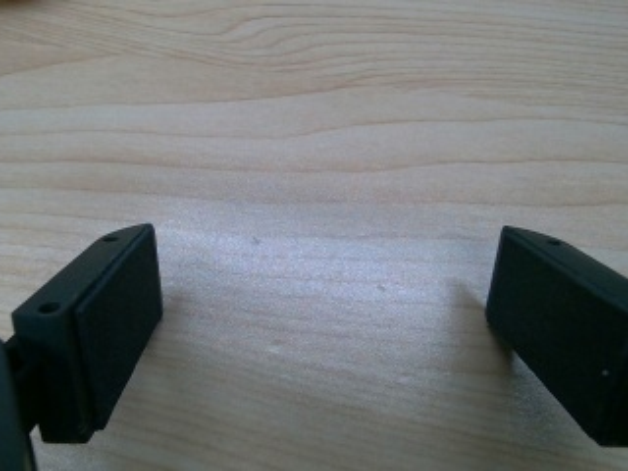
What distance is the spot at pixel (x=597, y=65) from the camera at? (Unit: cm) Approximately 14.5 centimetres.
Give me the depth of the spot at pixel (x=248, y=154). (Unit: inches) Approximately 4.8 inches.
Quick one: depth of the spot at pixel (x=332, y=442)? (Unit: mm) Approximately 87 millimetres.
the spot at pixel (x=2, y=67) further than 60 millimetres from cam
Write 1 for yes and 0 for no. 1
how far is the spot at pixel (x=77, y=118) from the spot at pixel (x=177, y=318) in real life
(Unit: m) Approximately 0.073 metres.
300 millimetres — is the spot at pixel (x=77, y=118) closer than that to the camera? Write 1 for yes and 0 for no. 1
